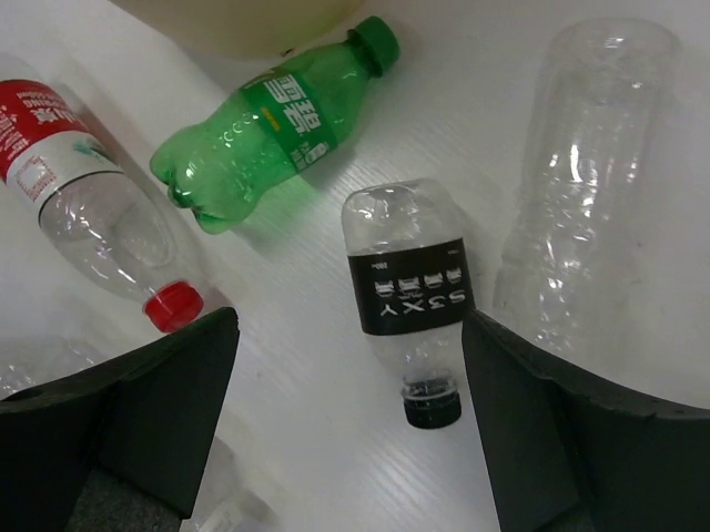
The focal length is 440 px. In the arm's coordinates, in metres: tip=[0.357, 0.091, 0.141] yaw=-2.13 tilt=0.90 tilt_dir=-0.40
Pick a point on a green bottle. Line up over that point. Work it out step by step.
Green bottle: pixel (272, 128)
Spot straight below the gripper: (381, 303)
Gap right in the image ≈ -0.061 m
Gap up in the image ≈ 0.094 m
Image right, in the arm's axes = (cos(yaw), sin(yaw)) = (cos(-2.13), sin(-2.13)) = (-0.531, -0.848)
Image up, in the arm's axes = (-sin(yaw), cos(yaw)) = (0.848, -0.531)
Move = gap right × image right + gap up × image up = -0.061 × (-0.531, -0.848) + 0.094 × (0.848, -0.531) = (0.112, 0.002) m
Target = tip + move = (0.357, 0.091) + (0.112, 0.002) = (0.469, 0.093) m
Distance to move = √(0.112² + 0.002²) = 0.112 m
Already lined up (within 0.02 m)? 0.112 ≥ 0.02, so no
